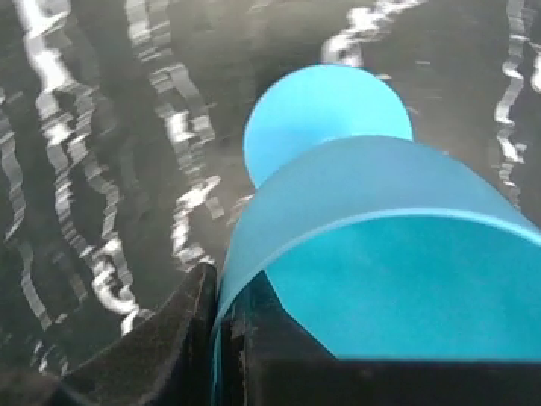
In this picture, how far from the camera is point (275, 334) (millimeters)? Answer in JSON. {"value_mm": 94}
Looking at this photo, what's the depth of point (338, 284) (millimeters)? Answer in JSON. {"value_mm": 184}
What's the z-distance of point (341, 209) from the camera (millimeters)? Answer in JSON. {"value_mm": 110}
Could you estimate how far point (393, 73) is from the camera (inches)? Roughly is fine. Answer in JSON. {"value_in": 12}
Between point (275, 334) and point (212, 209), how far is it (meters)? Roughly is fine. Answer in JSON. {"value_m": 0.24}
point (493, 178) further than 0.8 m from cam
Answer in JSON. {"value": false}
